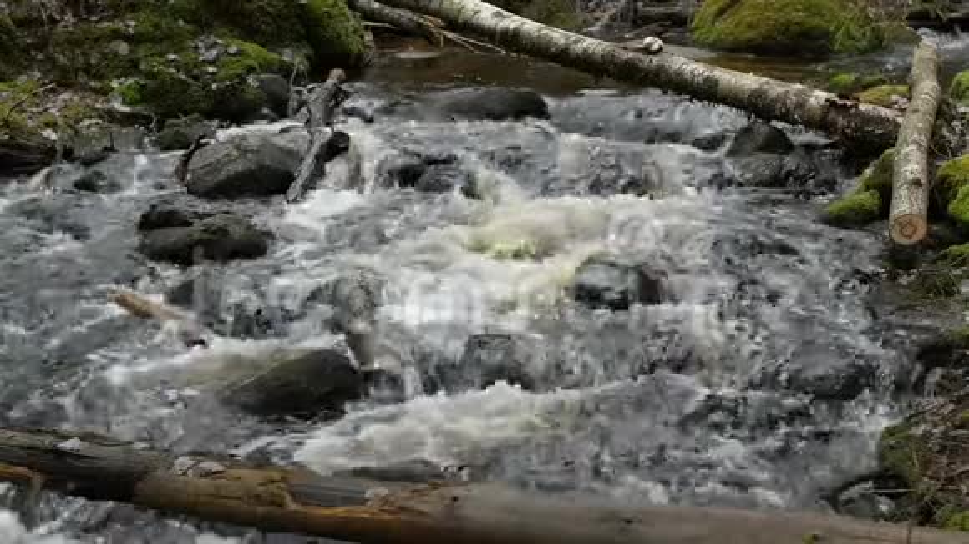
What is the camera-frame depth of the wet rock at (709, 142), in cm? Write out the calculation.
Edges: (690, 144), (728, 137)
Real span parallel to the image plane ≈ 40.5 cm
Apparent span = √((728 - 690)² + (144 - 137)²) = 39 px
Focal length ≈ 990 px
Distance = focal length · real span / apparent span = 990 · 40.5 / 39 = 1028.1 cm
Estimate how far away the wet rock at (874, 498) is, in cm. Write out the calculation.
Edges: (833, 496), (906, 501)
Real span parallel to the image plane ≈ 37.6 cm
Apparent span = √((906 - 833)² + (501 - 496)²) = 73 px
Distance = focal length · real span / apparent span = 990 · 37.6 / 73 = 509.9 cm
